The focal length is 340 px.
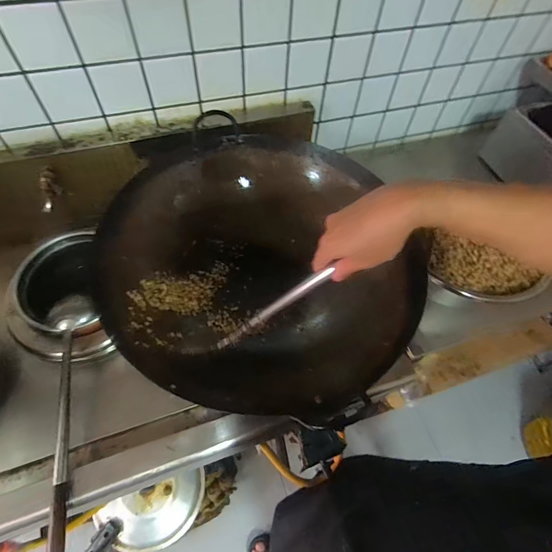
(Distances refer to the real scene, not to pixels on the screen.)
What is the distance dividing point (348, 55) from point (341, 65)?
2.4 cm

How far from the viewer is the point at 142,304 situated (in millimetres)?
615

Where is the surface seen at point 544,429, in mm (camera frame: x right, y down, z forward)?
(992, 566, 1272)

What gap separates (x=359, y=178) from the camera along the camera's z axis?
73.1cm

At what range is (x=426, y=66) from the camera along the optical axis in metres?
0.845

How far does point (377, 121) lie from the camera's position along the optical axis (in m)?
0.945

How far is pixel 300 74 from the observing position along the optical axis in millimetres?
764

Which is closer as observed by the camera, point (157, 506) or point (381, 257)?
point (381, 257)

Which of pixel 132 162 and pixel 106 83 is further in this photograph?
pixel 132 162

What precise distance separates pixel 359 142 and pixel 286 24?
0.397 meters

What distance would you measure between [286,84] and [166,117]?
0.897ft

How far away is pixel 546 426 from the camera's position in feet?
4.164

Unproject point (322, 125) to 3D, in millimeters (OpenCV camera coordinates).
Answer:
(121, -392, 897)

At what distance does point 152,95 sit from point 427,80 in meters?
0.675

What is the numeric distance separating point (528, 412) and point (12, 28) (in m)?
1.867

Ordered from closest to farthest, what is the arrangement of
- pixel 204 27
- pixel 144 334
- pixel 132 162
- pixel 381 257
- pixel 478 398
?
pixel 381 257 → pixel 144 334 → pixel 204 27 → pixel 132 162 → pixel 478 398

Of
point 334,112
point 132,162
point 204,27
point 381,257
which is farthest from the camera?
point 334,112

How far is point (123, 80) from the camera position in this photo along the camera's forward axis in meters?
0.664

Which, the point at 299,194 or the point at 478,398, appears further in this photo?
the point at 478,398

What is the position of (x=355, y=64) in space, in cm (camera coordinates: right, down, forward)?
(18.3, -48.4, 78.8)

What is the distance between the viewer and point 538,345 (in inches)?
51.59

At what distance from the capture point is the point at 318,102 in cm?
83.0

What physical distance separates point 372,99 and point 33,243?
92.3 centimetres
